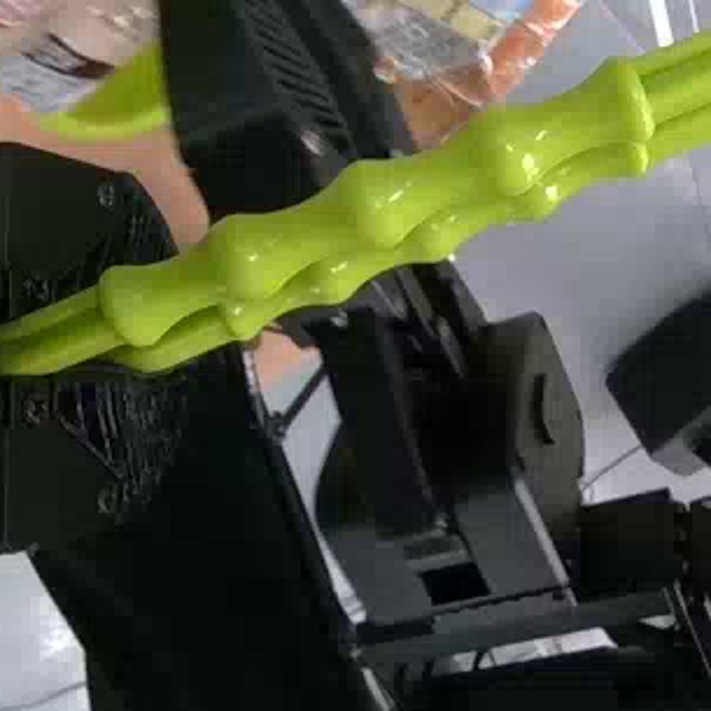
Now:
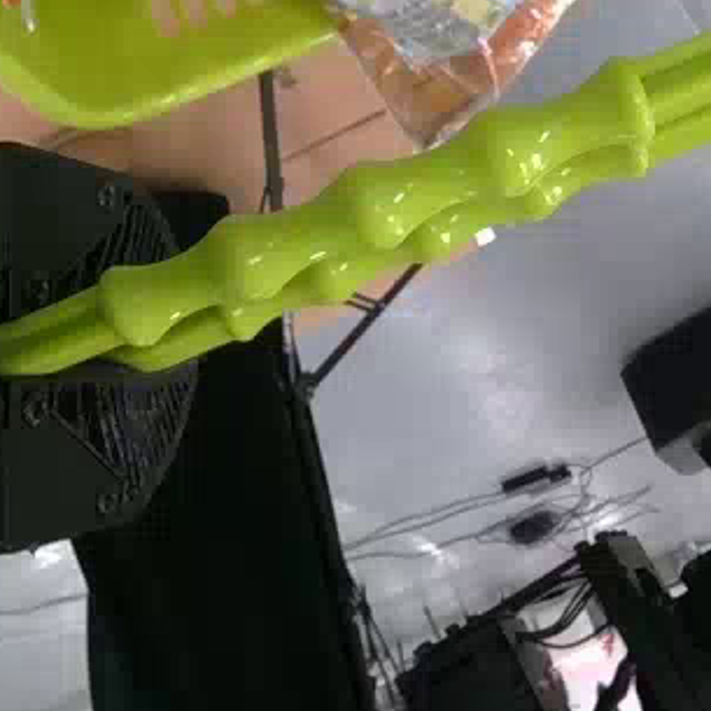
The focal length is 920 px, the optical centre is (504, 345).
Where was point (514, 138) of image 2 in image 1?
moved
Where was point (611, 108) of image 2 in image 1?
moved
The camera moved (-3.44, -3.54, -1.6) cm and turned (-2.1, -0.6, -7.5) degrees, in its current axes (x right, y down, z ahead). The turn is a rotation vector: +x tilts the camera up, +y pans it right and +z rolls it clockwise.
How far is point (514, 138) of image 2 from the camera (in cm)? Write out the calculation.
In image 1: it moved, so can't triangulate
Estimated depth ≈ 14.2 cm
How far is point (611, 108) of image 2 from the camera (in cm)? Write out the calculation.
In image 1: it moved, so can't triangulate
Estimated depth ≈ 14.5 cm
